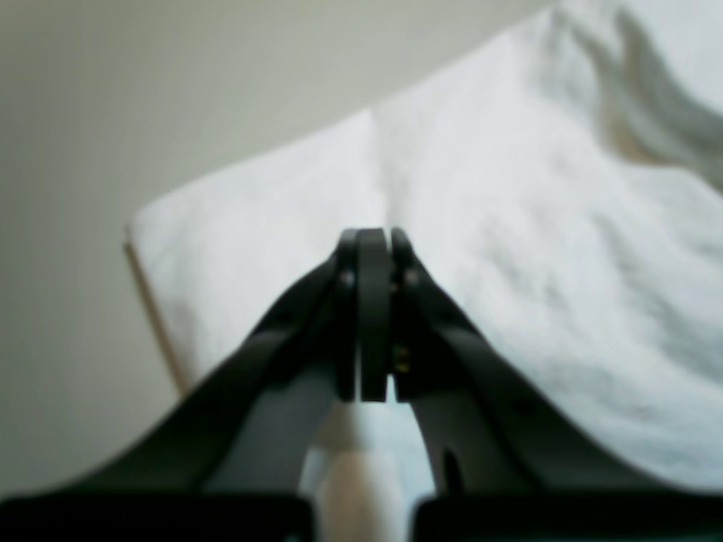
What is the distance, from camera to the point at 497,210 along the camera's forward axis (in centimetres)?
15.9

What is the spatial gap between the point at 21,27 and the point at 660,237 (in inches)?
13.32

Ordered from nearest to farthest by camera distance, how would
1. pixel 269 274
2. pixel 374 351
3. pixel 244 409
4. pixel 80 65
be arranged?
pixel 244 409
pixel 374 351
pixel 269 274
pixel 80 65

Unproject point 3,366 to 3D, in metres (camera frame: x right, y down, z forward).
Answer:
(-0.154, 0.041, 0.176)

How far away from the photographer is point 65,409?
0.168 m

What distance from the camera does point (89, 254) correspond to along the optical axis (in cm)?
18.5

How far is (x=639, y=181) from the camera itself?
158 millimetres

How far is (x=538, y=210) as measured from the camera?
157mm

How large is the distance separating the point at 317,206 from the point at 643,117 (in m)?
0.135

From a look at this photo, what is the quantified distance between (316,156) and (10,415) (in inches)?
6.56

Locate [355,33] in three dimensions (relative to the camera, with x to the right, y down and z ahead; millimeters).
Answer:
(-3, -114, 196)

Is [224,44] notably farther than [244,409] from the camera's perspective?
Yes

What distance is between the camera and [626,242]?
0.484 ft

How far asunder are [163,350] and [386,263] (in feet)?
0.364

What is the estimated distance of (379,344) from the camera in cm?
9.7

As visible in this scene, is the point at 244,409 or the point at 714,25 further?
the point at 714,25

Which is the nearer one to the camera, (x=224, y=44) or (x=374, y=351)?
(x=374, y=351)

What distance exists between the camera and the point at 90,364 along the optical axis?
0.563 feet

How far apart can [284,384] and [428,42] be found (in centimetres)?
17.5

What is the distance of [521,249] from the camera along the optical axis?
152mm

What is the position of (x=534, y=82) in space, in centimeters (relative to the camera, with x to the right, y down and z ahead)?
(7.3, -8.0, 17.2)

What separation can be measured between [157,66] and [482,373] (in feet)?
0.731

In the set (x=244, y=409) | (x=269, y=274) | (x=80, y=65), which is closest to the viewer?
(x=244, y=409)
